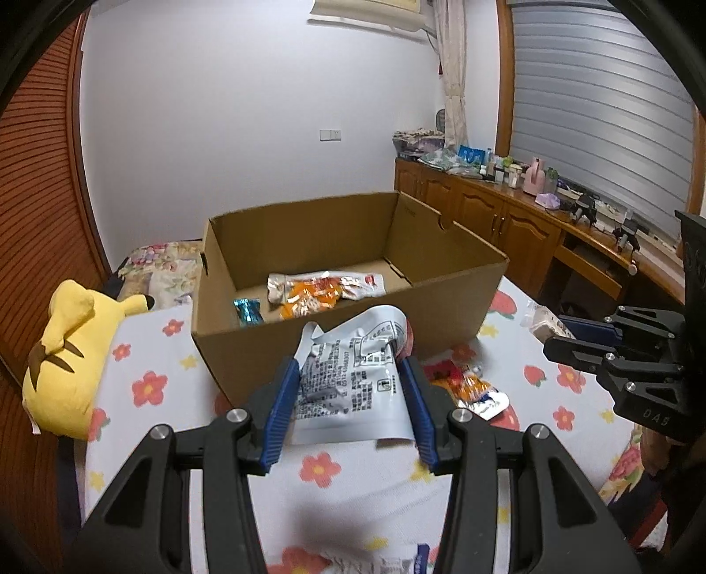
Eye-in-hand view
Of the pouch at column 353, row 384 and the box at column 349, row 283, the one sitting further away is the box.
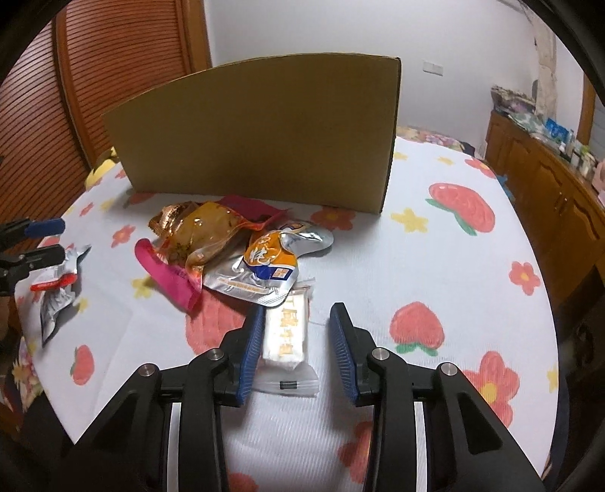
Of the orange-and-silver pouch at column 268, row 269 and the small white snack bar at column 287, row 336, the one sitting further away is the orange-and-silver pouch.
